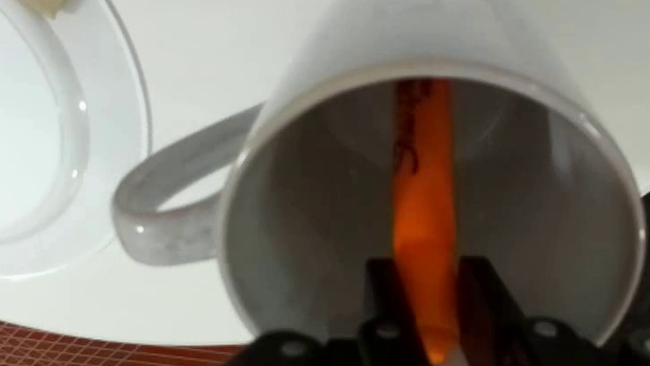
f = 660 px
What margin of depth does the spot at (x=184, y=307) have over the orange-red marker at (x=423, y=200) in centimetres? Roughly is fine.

roughly 14 cm

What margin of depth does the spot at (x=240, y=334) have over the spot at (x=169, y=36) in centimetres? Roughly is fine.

roughly 7 cm

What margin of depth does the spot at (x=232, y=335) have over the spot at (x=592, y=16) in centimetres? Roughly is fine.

roughly 9 cm

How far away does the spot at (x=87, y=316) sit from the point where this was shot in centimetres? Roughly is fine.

roughly 32 cm

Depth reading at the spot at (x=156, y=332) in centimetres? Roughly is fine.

roughly 32 cm

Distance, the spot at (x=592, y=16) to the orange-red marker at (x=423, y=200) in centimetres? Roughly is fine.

roughly 11 cm

